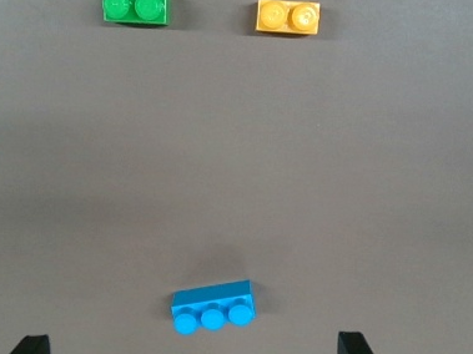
For a vector drawn from the green brick at pixel (125, 5) to the block at pixel (211, 307) in image coordinates, does its horizontal component point right or left?
Answer:
right
If the green brick at pixel (125, 5) were pushed a little toward the left edge of the frame, would it get farther from the centre?
Answer:
yes
